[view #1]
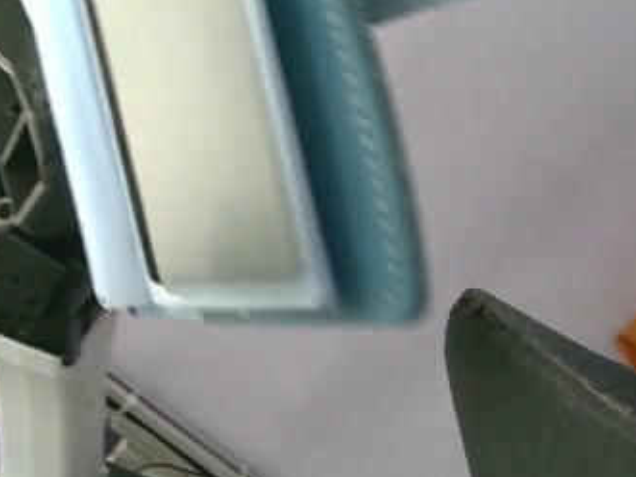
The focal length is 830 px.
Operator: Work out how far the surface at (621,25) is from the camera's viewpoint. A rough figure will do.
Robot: About 64 cm.
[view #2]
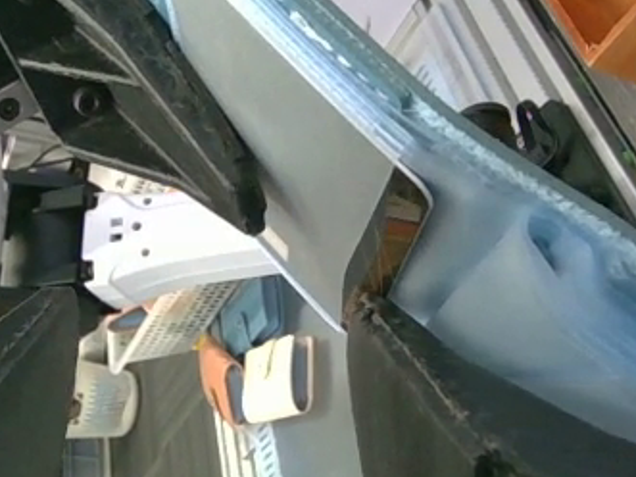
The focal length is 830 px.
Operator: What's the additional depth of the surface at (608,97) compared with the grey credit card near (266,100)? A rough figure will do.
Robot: About 43 cm.
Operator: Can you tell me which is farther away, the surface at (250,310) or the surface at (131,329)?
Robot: The surface at (131,329).
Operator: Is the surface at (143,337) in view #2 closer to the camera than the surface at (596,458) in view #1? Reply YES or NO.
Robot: NO.
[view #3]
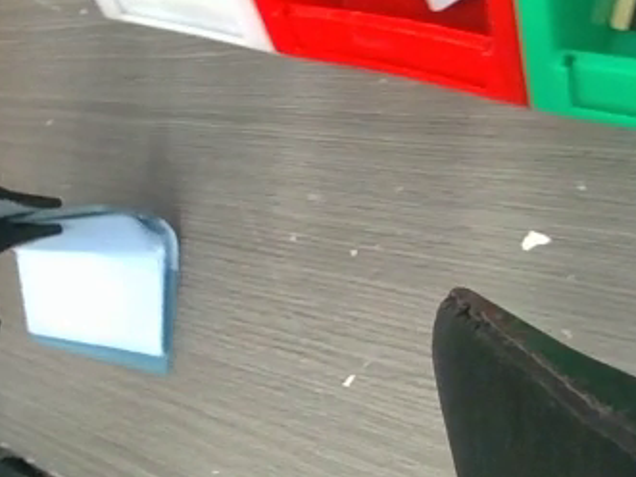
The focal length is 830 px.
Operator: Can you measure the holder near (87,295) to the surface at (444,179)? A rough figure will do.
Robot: About 22 cm.
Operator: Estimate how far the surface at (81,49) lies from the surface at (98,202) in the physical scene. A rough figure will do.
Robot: About 10 cm.
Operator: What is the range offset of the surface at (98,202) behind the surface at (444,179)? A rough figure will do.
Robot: About 12 cm.
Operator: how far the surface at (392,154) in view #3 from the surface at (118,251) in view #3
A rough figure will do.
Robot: About 17 cm.
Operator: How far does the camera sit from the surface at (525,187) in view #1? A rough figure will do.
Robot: About 70 cm.
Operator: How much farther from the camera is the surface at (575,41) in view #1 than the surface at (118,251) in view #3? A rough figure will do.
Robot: 21 cm.
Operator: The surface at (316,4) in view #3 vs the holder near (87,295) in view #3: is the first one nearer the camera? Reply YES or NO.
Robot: YES.
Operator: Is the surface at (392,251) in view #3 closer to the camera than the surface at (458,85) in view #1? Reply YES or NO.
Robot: YES.
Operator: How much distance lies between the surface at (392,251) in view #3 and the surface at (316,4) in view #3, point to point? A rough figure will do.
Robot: About 11 cm.
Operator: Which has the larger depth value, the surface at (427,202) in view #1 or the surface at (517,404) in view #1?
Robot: The surface at (427,202) in view #1.
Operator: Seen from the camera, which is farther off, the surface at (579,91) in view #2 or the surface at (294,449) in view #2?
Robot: The surface at (294,449) in view #2.
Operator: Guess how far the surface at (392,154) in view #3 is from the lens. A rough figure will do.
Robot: About 37 cm.
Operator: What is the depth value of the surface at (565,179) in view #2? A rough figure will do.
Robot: About 55 cm.
